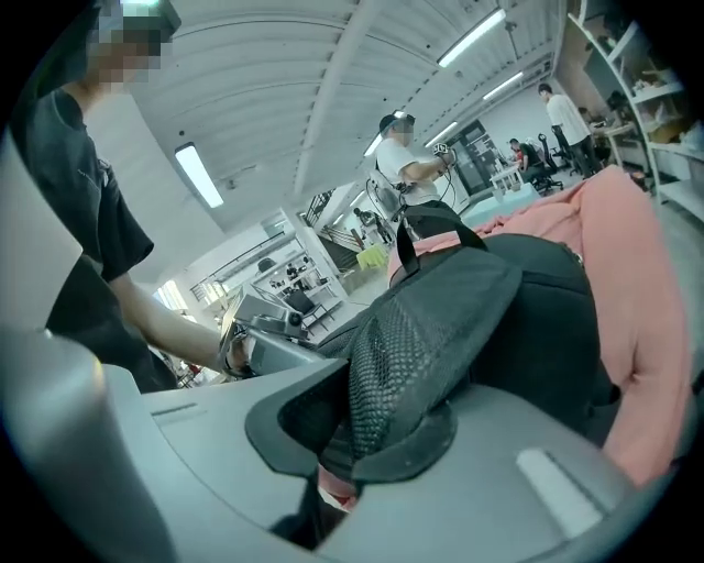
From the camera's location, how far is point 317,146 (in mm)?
2585

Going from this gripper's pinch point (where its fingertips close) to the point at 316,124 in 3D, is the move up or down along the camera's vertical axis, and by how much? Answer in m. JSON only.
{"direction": "up", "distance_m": 2.281}

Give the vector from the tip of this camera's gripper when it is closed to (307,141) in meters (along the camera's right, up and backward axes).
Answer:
(-0.765, 2.293, -2.113)

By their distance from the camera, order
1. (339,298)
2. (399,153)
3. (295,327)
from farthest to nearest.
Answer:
(339,298)
(399,153)
(295,327)

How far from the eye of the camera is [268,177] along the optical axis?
2.641 meters

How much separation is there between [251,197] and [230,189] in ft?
3.927

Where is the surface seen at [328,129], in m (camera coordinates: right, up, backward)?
(-0.448, 2.540, -2.262)

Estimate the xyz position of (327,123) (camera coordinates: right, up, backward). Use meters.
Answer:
(-0.445, 2.511, -2.111)

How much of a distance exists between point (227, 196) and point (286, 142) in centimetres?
135.8

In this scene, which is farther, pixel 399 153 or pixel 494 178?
pixel 494 178

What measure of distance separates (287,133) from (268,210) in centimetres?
191.3

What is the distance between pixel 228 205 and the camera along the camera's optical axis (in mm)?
2509

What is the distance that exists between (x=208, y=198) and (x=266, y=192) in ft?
5.290

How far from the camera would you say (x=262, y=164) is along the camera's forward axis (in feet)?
7.234

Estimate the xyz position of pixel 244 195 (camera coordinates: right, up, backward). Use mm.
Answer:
(-2071, 1561, -2613)

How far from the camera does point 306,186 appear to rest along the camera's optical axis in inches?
149.55

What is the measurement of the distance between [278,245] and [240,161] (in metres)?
1.846

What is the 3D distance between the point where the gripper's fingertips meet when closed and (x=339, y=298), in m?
3.907

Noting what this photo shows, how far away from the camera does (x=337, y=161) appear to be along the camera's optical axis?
3.443 m

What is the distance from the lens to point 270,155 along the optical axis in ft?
6.989

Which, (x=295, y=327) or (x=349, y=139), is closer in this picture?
(x=295, y=327)

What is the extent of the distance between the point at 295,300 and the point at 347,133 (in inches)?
130.35

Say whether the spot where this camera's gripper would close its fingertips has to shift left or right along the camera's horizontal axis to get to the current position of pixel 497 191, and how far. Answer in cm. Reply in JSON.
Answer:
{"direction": "right", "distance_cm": 118.0}

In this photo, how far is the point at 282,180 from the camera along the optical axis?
9.867 ft

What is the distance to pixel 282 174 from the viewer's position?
2.795 m

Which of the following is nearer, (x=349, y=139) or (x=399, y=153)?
(x=399, y=153)

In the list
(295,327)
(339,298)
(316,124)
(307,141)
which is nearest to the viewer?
(295,327)
